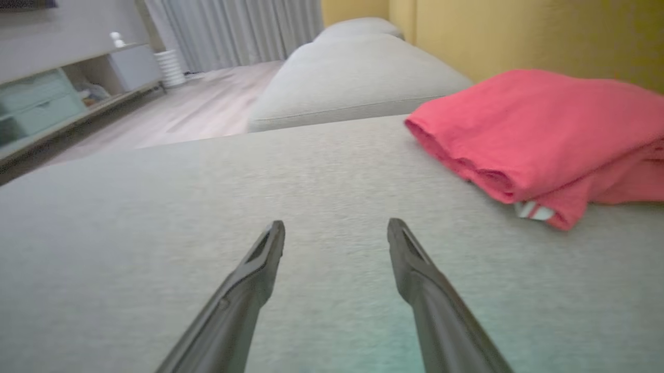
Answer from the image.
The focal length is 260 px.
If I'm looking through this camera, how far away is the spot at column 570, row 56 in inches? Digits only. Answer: 16.0
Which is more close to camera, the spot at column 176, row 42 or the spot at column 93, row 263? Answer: spot at column 93, row 263
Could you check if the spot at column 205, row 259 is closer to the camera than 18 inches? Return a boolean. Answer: True
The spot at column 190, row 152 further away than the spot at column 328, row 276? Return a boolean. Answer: True
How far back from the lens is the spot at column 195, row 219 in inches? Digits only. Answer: 8.6
